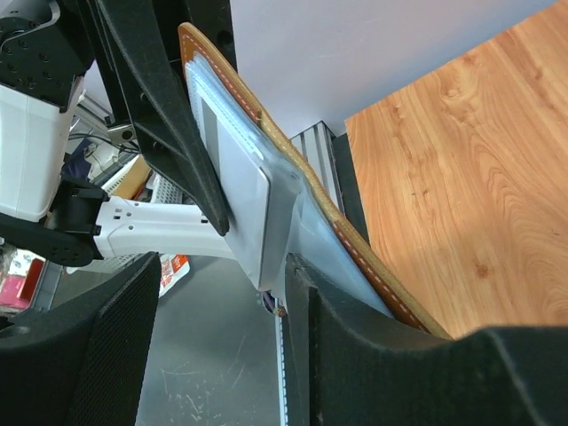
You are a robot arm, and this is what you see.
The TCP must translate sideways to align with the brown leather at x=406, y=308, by 1.9 in right.
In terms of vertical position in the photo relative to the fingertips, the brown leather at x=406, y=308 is further down.
